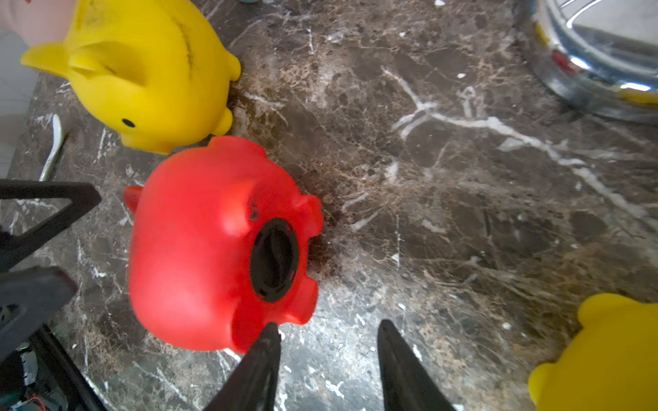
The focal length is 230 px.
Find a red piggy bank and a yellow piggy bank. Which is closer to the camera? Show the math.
Red piggy bank: at (227, 221), depth ~ 10.5 cm
Yellow piggy bank: at (145, 62), depth ~ 14.9 cm
Comparison: 10.5 < 14.9
Answer: red piggy bank
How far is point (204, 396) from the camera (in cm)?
21.4
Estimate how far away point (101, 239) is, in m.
0.285
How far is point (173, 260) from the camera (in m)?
0.104
